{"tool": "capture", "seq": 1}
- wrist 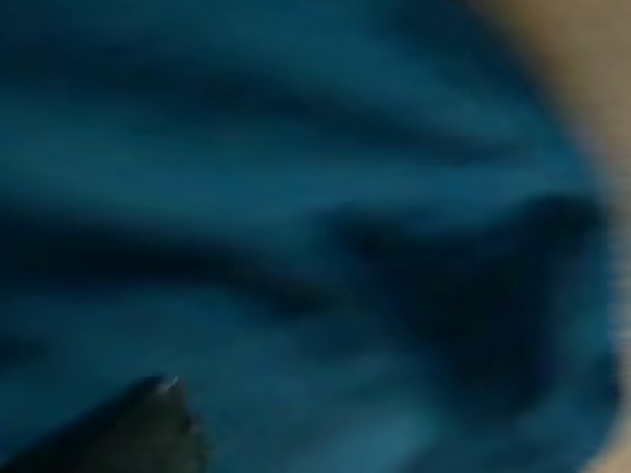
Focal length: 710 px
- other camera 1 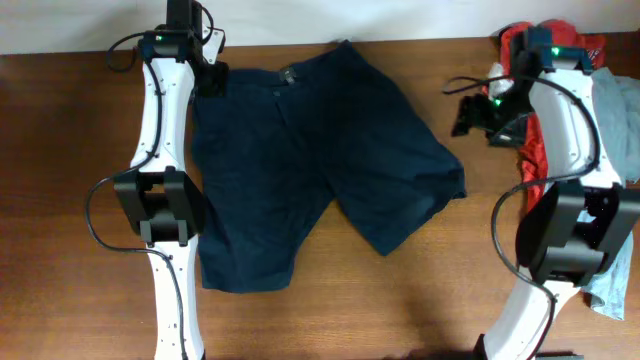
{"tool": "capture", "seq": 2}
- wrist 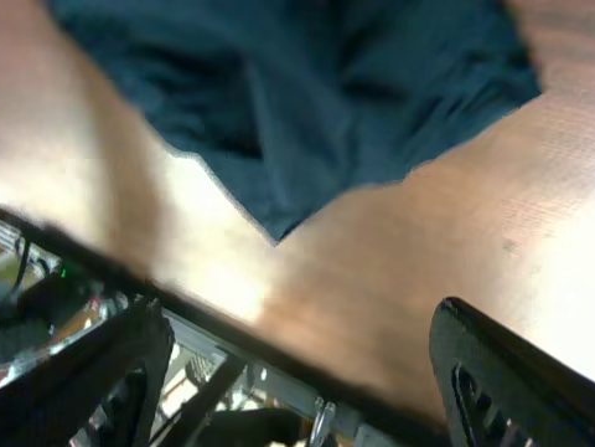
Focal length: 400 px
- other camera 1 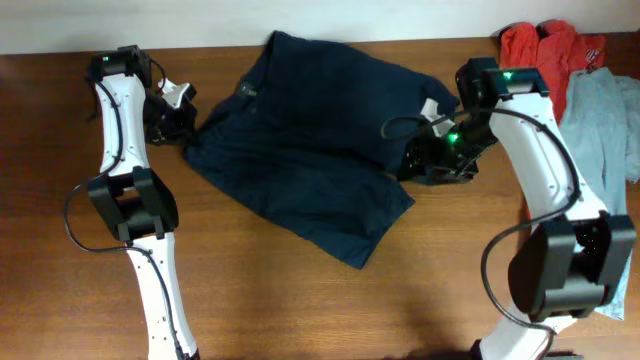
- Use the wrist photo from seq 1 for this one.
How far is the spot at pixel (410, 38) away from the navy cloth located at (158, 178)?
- 100 mm
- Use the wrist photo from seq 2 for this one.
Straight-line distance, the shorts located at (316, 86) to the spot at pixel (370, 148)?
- Best guess: 47 mm.
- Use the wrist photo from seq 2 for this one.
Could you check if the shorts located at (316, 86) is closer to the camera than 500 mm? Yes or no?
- Yes.
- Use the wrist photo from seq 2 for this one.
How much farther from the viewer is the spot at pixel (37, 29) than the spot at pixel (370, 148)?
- 107 mm, approximately.
